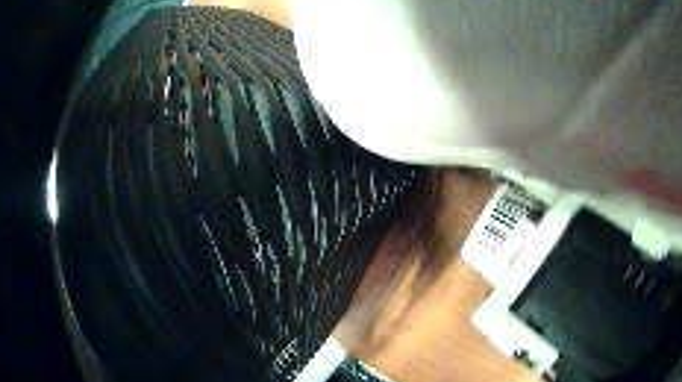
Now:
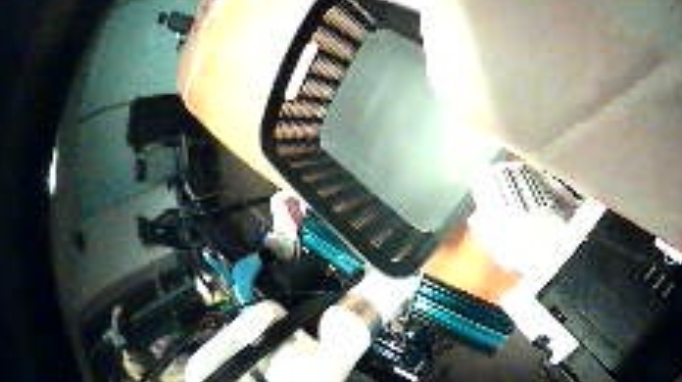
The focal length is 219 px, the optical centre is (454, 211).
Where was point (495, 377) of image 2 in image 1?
hidden
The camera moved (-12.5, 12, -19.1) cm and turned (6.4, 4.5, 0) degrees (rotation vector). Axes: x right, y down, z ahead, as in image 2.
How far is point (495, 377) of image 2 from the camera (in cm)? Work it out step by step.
In image 1: hidden, so can't triangulate
Estimated depth: about 140.7 cm
